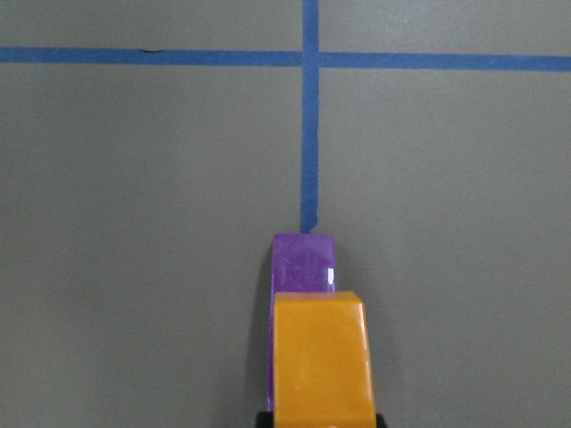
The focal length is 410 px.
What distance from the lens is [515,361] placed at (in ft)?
0.730

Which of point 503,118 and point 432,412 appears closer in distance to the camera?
point 432,412

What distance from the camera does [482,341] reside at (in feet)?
0.735

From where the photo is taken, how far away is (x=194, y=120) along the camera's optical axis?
9.56 inches

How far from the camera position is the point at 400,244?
0.761 feet

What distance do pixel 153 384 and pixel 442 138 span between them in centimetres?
21.2

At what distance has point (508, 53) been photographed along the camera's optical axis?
25.0 centimetres

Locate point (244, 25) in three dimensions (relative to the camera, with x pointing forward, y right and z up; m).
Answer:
(0.252, -0.025, 0.115)

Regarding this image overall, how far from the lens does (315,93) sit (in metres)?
0.246

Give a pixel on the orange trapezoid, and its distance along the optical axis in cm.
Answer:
(321, 358), 14.6 cm

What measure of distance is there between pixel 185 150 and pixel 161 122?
0.022m

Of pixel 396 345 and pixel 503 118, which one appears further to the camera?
pixel 503 118

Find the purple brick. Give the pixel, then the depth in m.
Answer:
[302,259], 0.210 m

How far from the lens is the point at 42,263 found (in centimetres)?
22.9

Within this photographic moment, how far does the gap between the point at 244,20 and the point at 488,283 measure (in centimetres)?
21.1

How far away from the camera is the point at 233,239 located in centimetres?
23.2

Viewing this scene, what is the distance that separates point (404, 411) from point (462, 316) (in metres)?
0.059

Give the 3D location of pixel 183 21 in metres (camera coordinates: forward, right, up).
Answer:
(0.252, -0.063, 0.117)
